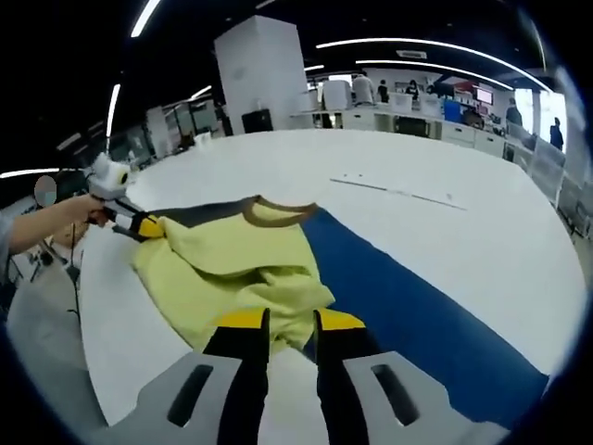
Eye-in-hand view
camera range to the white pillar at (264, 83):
228.7 cm.
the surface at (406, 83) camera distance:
423.7 cm.
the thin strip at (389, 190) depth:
33.7 cm.
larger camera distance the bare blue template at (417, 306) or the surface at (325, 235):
The surface at (325, 235).
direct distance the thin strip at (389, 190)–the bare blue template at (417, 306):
24.3 cm.
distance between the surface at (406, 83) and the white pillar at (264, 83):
504.4 cm.
